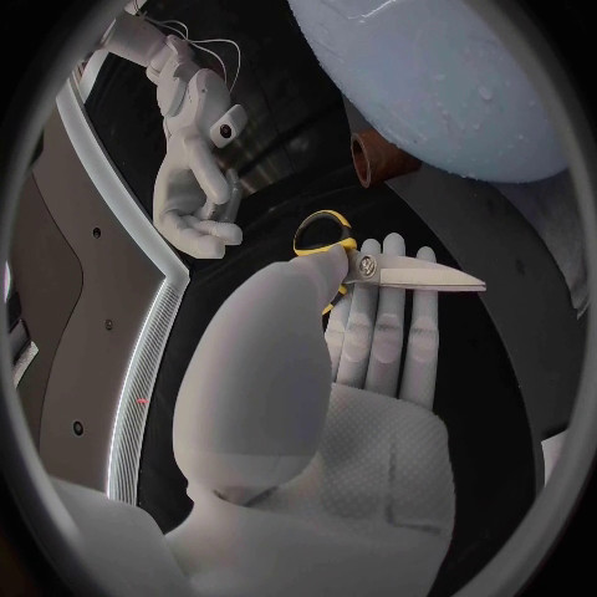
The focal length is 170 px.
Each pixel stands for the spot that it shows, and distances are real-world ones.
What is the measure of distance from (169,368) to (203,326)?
0.363 metres

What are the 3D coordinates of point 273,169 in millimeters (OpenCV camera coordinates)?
(-178, -669, 973)

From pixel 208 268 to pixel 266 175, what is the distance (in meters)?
0.775

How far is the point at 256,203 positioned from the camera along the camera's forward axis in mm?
1118

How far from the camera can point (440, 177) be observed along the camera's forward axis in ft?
0.602

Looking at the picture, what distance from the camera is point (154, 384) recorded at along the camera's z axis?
0.859 metres

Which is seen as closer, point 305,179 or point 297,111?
point 297,111

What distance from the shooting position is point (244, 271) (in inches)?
40.68

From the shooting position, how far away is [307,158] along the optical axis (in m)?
0.942

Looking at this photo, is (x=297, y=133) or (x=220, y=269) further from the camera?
(x=220, y=269)

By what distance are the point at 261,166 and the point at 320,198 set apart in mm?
416

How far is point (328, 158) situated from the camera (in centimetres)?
94.9

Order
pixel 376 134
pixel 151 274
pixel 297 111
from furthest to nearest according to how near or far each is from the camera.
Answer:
pixel 151 274 > pixel 297 111 > pixel 376 134

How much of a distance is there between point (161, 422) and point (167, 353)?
1.353 ft

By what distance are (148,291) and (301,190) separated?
4.271 ft

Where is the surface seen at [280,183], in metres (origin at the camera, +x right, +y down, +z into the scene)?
(-0.135, -0.623, 1.042)

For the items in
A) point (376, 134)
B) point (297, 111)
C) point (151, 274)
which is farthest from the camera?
point (151, 274)

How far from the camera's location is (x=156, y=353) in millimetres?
934

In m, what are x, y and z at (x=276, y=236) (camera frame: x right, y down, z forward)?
(-0.152, -0.317, 1.055)

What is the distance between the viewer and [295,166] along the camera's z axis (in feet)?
3.184

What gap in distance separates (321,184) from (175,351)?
4.420 feet

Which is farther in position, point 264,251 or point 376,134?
point 264,251

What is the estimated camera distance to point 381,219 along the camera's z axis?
0.754m
